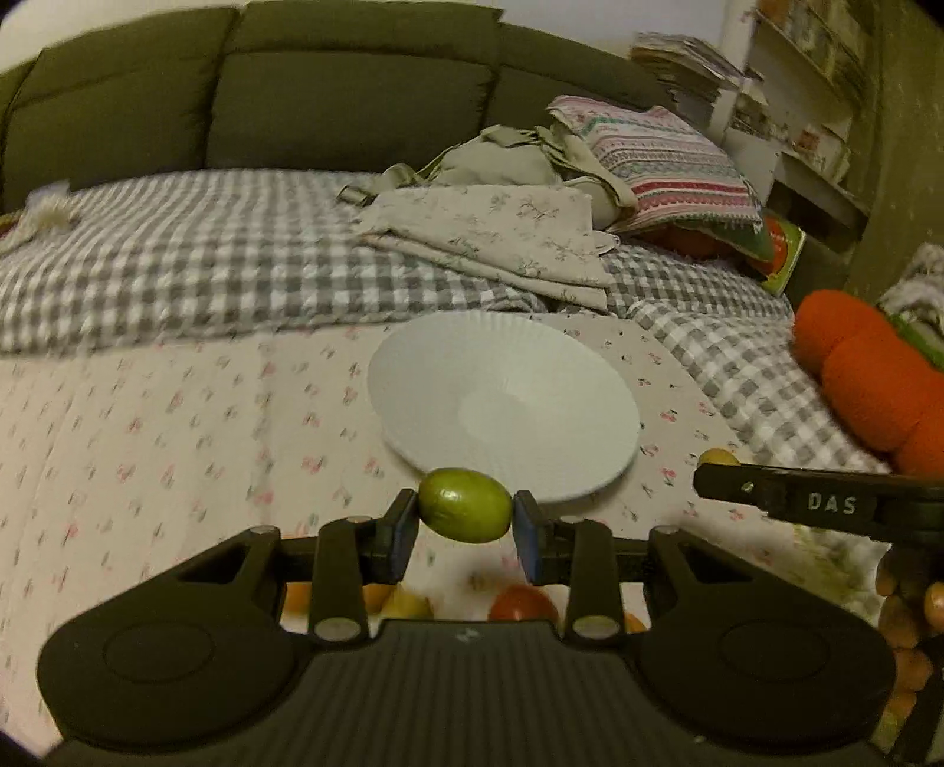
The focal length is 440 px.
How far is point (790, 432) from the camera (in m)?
0.33
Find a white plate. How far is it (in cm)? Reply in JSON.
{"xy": [502, 366], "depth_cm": 39.3}
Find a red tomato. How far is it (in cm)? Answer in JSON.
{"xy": [523, 603], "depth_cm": 21.0}
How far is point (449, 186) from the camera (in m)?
0.64
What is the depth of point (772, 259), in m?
0.65
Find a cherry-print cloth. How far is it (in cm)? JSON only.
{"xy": [177, 425], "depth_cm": 28.9}
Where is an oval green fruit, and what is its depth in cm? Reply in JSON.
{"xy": [465, 505], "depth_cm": 14.2}
